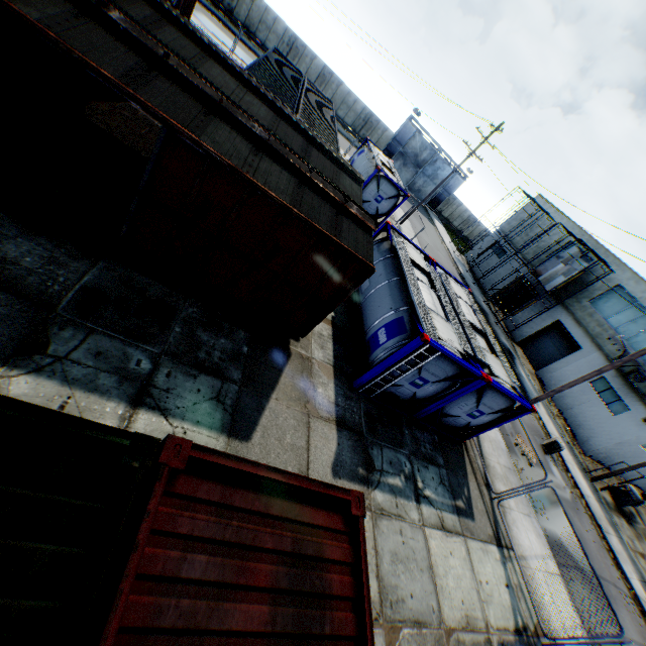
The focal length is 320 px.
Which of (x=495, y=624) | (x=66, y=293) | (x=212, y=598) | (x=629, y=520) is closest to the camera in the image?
(x=212, y=598)

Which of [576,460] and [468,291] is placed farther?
[576,460]

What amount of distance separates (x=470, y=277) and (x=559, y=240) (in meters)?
8.40

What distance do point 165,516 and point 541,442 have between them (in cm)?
2287

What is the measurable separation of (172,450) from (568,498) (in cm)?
2179

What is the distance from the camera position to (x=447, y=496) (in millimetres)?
10320

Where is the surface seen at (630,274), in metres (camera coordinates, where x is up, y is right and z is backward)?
(3.86, 24.24, -25.47)

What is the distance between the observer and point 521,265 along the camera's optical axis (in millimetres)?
34031

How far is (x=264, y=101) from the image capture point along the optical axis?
9.57 metres

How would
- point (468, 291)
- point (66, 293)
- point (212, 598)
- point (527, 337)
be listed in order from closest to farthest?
point (212, 598), point (66, 293), point (468, 291), point (527, 337)

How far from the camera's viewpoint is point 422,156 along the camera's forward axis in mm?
41656

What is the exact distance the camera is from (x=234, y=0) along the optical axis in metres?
31.8

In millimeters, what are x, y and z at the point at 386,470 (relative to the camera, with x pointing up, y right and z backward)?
(-4210, 1796, -9195)

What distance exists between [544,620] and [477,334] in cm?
918

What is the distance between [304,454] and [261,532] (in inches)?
181

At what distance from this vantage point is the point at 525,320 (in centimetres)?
3091

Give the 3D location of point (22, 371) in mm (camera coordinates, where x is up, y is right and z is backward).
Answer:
(-786, -4819, -5184)

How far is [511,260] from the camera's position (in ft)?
116

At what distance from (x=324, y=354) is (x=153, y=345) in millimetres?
5184

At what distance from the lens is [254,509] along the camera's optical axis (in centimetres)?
334

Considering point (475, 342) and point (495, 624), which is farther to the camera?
point (475, 342)

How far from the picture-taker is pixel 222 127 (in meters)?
6.60

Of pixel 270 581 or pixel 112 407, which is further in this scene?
pixel 112 407
